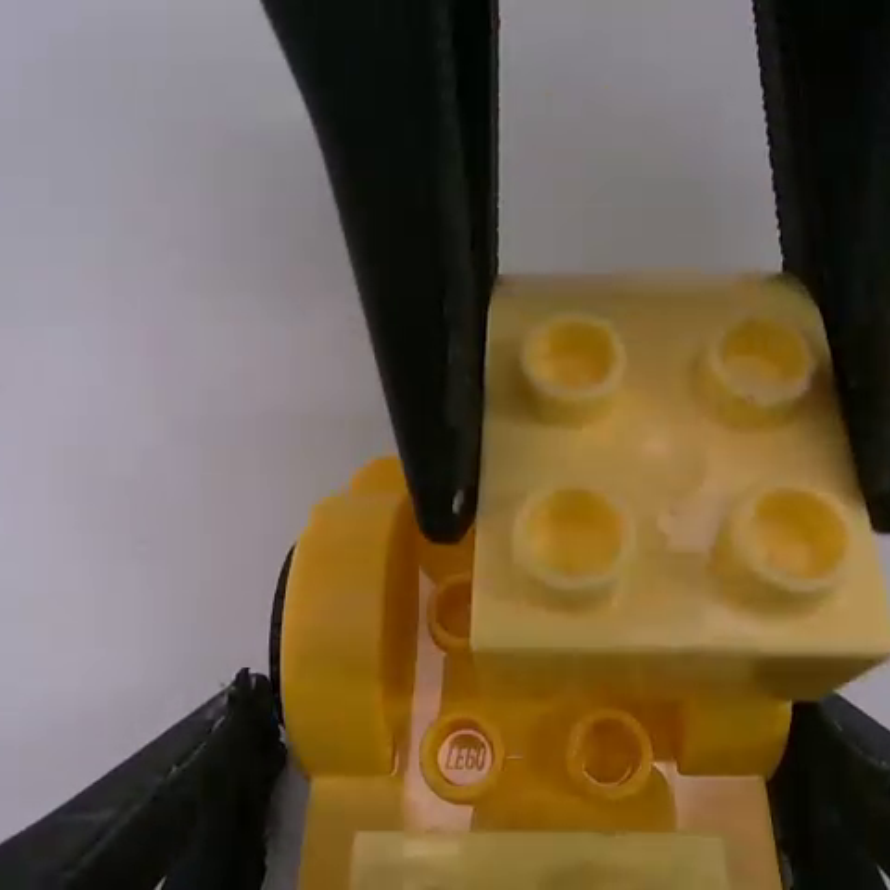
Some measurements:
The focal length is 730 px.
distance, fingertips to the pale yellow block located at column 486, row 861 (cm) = 3
